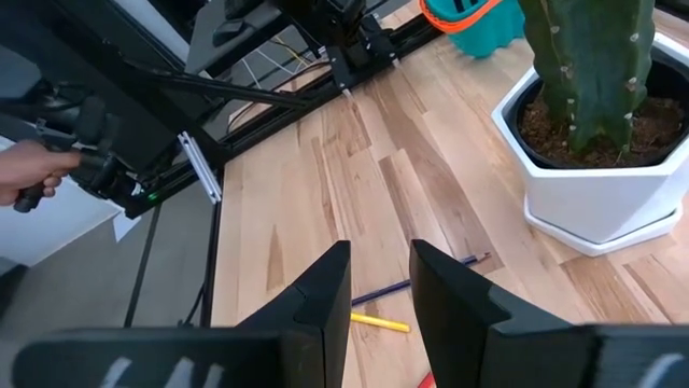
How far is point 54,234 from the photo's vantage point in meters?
2.896

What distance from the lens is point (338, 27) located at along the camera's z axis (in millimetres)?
599

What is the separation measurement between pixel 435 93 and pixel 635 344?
557mm

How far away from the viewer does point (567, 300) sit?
31.3 cm

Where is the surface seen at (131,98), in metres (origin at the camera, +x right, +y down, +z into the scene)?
(-0.385, -0.169, 0.608)

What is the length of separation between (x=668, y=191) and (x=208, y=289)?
0.566 metres

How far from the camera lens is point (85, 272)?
255.9cm

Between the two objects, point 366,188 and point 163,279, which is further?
point 163,279

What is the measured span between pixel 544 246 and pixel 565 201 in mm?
95

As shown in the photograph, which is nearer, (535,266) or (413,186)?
(535,266)

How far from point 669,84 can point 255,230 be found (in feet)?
1.726

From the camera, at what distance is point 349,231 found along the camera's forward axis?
479 mm

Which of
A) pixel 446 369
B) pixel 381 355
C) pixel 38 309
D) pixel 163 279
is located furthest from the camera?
pixel 38 309

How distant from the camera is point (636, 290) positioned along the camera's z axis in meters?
0.293

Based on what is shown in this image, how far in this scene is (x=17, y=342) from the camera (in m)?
2.458

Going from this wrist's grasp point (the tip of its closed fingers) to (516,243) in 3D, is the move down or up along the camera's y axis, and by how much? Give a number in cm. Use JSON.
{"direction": "down", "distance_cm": 3.2}

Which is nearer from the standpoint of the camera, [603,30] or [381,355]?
[603,30]

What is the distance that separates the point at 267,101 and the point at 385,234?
0.380 m

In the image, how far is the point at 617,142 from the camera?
24.5cm

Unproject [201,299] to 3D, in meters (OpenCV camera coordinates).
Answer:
(-0.237, 0.167, 0.554)

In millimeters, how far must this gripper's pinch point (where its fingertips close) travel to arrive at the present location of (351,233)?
368

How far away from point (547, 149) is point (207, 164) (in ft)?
2.015

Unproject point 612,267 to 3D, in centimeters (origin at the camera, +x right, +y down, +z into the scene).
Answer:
(23.5, 6.6, 31.0)

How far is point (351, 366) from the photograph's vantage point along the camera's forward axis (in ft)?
1.224

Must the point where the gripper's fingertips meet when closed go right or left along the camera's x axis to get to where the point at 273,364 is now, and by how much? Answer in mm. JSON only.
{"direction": "left", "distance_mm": 18}

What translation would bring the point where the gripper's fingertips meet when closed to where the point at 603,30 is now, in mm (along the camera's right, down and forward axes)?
(126, -107, 77)

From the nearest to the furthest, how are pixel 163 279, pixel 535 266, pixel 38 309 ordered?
pixel 535 266
pixel 163 279
pixel 38 309
